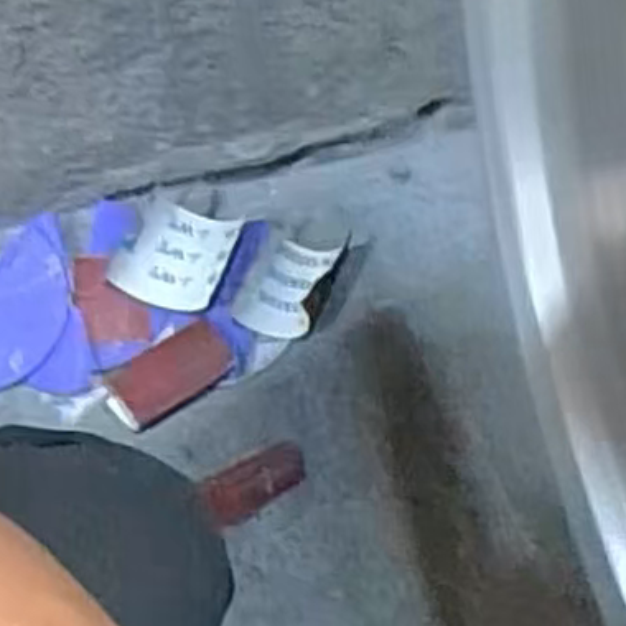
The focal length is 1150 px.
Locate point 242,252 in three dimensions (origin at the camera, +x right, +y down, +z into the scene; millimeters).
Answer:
(-56, -46, 928)

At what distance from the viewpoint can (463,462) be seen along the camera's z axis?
0.871m

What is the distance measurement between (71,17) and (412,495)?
413 millimetres

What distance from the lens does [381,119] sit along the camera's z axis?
962 mm

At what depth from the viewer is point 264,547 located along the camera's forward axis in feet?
2.725

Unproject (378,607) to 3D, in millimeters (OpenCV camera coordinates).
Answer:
(47, 213, 815)

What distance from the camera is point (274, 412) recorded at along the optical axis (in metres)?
0.885

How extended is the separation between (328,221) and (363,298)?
83 millimetres

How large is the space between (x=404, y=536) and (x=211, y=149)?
1.113 ft

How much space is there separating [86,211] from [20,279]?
0.075m

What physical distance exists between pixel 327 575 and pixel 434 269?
0.270 m

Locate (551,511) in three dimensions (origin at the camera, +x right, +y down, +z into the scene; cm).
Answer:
(17.8, 14.8, 84.5)

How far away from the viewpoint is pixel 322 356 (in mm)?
904

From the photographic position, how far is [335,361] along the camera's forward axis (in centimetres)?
90.3

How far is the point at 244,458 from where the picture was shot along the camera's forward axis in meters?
0.845

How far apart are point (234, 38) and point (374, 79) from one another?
13.0 centimetres

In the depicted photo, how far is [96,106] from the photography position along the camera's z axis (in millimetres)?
857

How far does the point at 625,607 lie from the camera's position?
397 millimetres
